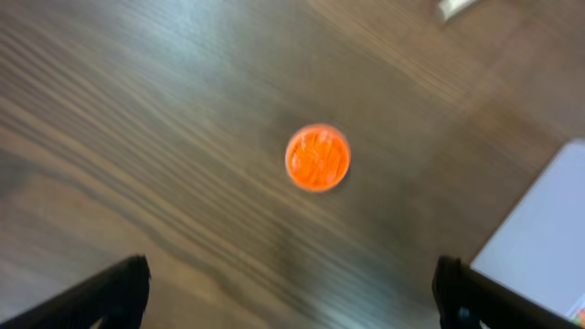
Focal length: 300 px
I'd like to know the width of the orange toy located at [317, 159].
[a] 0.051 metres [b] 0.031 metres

[a] 0.051 metres

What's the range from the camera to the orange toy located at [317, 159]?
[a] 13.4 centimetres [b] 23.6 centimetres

[b] 23.6 centimetres

